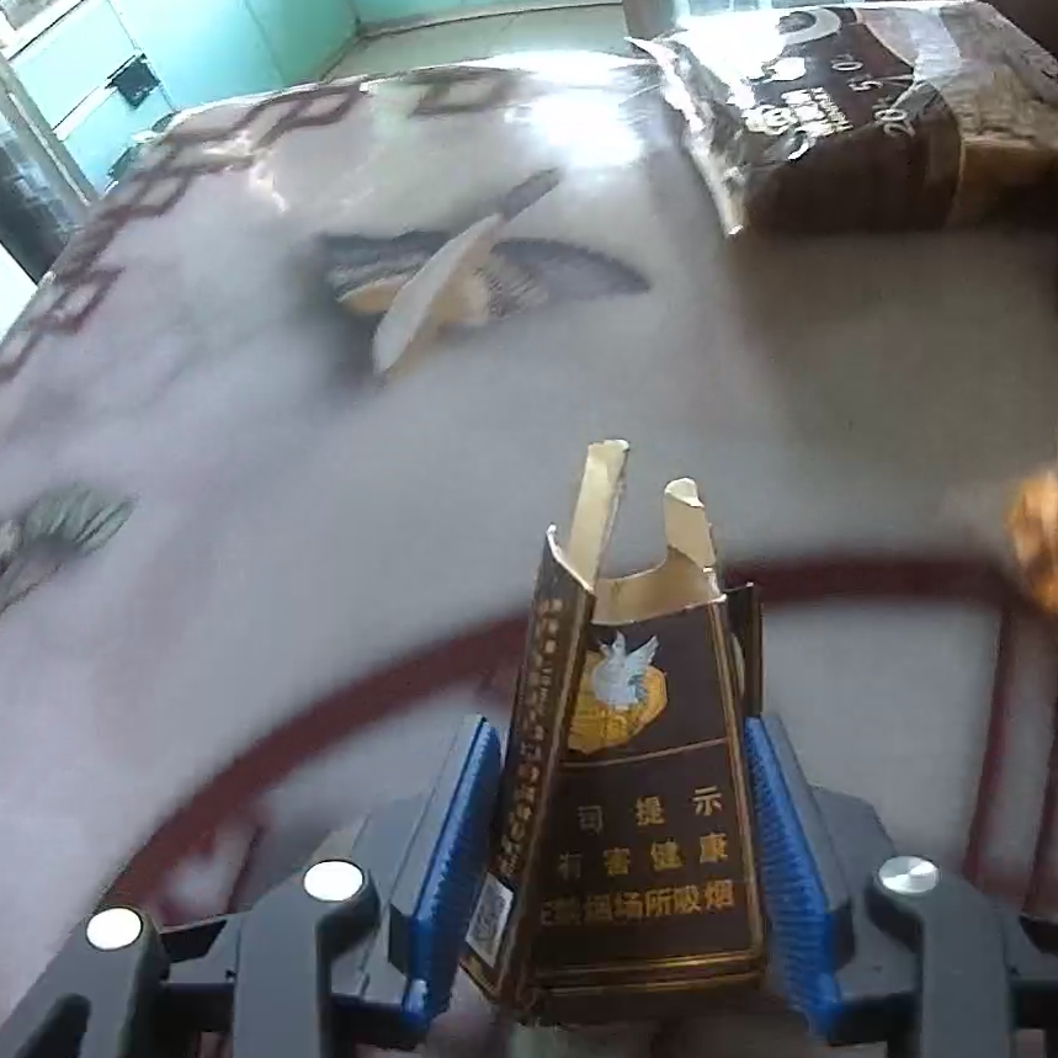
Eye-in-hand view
Operator: In this image, is the cigarette box narrower than 2 inches? (Y/N)
Robot: Y
Operator: What's the range from the camera to the dark brown package (inches)? Number only.
Robot: 6.8
Operator: What distance is the cigarette box from the camera at (inches)? Number only.
Robot: 4.3
